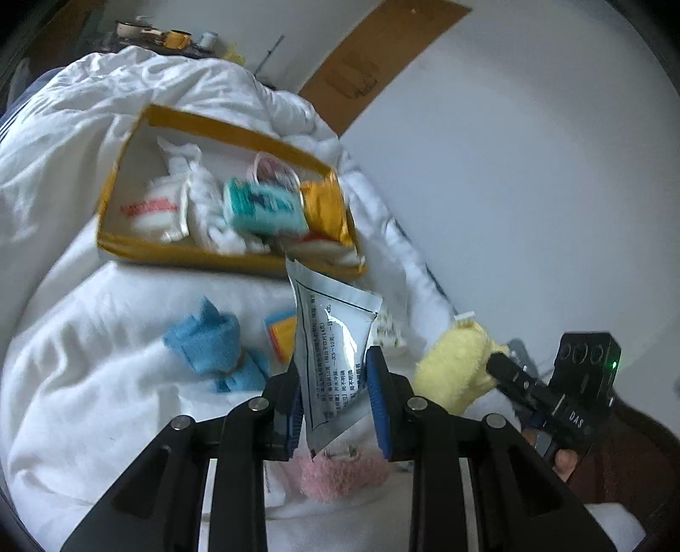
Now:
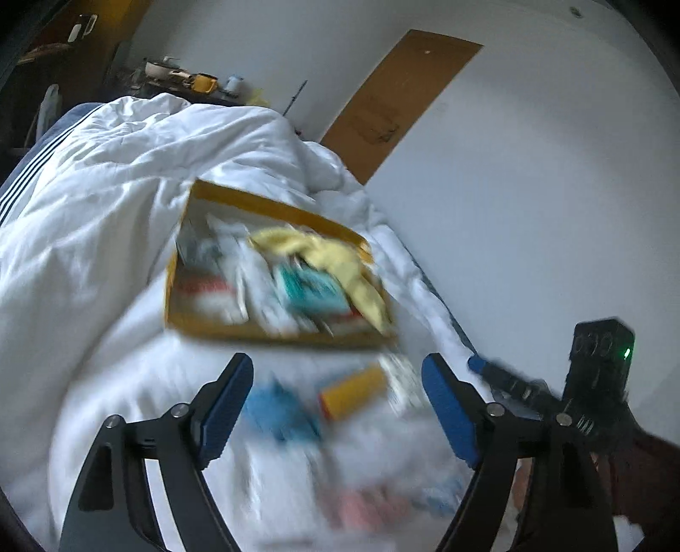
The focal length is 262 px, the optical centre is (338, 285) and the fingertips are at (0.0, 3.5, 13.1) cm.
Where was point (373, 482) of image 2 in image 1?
[337, 438]
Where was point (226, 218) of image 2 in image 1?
[177, 142]
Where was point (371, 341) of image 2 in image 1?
[335, 270]
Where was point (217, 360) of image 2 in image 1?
[151, 286]
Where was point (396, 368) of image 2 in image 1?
[364, 303]
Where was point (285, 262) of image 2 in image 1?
[236, 178]
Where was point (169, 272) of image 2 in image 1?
[105, 191]
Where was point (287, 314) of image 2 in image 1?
[234, 232]
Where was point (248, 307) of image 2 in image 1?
[190, 223]
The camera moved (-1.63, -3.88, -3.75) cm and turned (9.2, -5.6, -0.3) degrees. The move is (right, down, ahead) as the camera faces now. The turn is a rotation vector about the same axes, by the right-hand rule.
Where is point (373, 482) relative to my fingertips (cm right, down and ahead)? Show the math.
Same point in image 1: (337, 438)
Lens distortion: too large to triangulate
Depth ≈ 18.5 cm
Right of the camera ≈ 3.2 cm
Down from the camera ≈ 17.8 cm
From the fingertips = (right, down, depth) - fingertips = (3.2, 17.8, 18.5) - (0.0, 3.5, 13.1) = (3.2, 14.3, 5.4) cm
Would closing now pinch that exact spot? no
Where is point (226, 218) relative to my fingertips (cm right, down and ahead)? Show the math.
Same point in image 1: (177, 142)
Lens distortion: too large to triangulate
Depth ≈ 31.2 cm
Right of the camera ≈ -14.6 cm
Down from the camera ≈ -8.7 cm
From the fingertips = (right, down, depth) - fingertips = (-14.6, -8.7, 31.2) - (0.0, 3.5, 13.1) = (-14.6, -12.2, 18.1) cm
Would closing now pinch that exact spot? no
